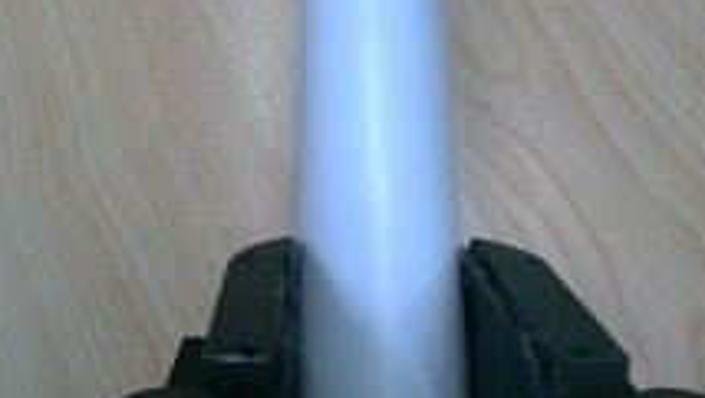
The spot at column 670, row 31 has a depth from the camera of 5 inches.
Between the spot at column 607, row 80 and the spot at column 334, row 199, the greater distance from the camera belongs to the spot at column 607, row 80.
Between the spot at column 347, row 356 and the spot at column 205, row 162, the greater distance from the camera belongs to the spot at column 205, row 162.
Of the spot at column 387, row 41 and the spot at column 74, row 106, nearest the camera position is the spot at column 387, row 41.
